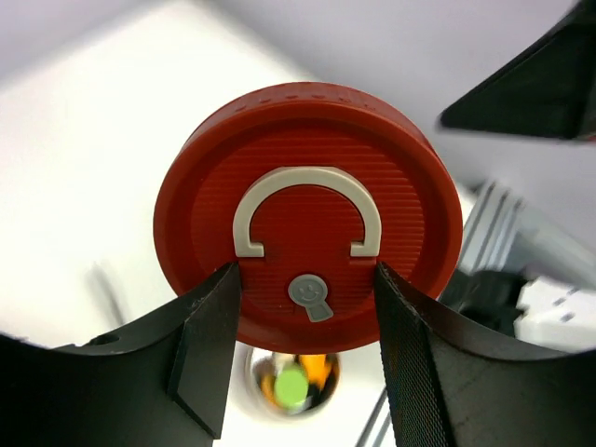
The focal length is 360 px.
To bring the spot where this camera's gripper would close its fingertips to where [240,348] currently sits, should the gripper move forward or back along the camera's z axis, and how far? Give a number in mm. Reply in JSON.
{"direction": "forward", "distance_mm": 309}

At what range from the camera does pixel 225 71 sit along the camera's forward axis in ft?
2.06

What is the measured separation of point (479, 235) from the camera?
2.076 feet

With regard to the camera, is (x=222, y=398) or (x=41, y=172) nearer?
(x=222, y=398)

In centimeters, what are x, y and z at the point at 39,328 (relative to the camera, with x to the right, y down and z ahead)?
(-30.0, 11.9, 41.0)

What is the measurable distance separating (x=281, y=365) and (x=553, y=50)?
377 millimetres

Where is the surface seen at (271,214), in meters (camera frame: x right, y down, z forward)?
(-0.011, -0.003, 0.129)

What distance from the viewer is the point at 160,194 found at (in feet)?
0.41

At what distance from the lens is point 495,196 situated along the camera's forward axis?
2.233 ft

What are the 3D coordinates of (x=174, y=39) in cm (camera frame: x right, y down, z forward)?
(-22.3, -32.1, 62.7)

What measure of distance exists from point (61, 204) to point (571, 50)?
0.54 meters

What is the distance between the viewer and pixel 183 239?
5.39 inches

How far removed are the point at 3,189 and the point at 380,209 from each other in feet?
1.72

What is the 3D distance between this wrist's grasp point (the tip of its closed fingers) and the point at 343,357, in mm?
379

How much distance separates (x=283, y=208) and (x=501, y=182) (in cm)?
70.0

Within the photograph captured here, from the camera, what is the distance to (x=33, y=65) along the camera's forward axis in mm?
537

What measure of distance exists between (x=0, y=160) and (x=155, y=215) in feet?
1.61

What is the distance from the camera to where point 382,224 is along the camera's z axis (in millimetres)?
133

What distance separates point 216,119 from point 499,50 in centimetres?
58.6

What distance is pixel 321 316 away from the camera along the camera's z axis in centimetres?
15.0

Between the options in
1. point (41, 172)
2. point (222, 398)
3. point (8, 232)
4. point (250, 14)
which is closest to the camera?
point (222, 398)

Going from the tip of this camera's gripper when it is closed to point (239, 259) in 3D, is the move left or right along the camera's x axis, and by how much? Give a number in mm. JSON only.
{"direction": "left", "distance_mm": 25}

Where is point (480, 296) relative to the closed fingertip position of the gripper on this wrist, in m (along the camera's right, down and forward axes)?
(0.209, 0.067, 0.278)

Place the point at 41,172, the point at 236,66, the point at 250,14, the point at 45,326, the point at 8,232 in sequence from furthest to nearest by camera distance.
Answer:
the point at 250,14 > the point at 236,66 > the point at 41,172 > the point at 8,232 > the point at 45,326

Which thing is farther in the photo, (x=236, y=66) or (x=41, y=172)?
(x=236, y=66)

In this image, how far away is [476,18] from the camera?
531 mm

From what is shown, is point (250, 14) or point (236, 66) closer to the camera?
point (236, 66)
